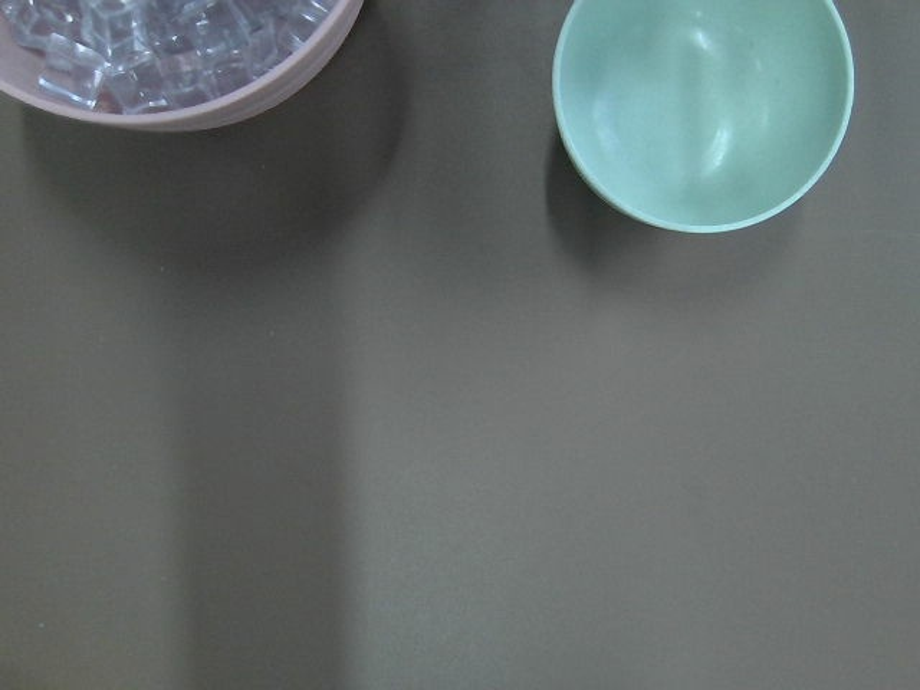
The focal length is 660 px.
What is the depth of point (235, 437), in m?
0.357
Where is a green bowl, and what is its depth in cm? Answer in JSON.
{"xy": [702, 109], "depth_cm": 35.1}
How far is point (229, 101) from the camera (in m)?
0.261
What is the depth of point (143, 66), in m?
0.299
